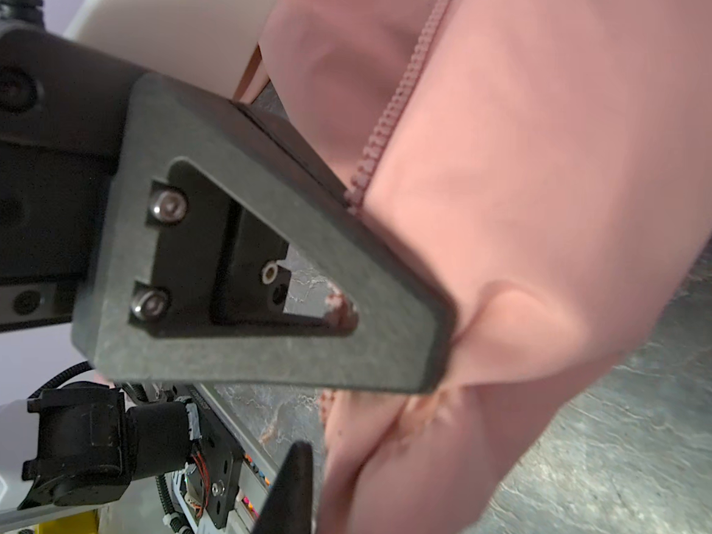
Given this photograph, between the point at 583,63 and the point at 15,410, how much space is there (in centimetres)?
45.0

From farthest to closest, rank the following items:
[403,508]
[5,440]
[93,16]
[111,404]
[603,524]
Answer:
[111,404] → [5,440] → [603,524] → [93,16] → [403,508]

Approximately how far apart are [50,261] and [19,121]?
0.03 meters

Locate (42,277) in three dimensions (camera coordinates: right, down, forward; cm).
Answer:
(-7.3, 0.2, 9.3)

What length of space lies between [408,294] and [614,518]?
6.19 inches

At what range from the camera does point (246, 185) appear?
7.7 cm

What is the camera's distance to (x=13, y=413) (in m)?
0.34

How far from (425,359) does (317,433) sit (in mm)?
251

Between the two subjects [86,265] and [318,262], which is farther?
[86,265]

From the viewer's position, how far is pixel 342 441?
0.08 metres

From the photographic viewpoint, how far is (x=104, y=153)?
0.286ft

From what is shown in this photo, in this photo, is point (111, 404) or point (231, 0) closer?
point (231, 0)

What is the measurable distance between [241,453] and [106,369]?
31.6 cm

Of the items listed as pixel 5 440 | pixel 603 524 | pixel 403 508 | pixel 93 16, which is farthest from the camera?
pixel 5 440

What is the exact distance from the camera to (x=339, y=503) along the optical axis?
0.243 ft

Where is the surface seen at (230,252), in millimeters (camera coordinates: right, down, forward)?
(-32, -4, 104)

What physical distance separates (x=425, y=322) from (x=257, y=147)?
0.151 feet

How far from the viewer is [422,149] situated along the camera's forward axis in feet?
0.21

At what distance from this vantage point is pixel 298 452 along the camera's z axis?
9.0 cm

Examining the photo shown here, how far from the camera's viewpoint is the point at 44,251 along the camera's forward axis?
8.9 centimetres

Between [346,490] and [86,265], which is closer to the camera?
[346,490]

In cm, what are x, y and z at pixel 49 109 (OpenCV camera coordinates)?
(-6.1, -2.9, 7.7)

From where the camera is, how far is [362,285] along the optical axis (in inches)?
2.72
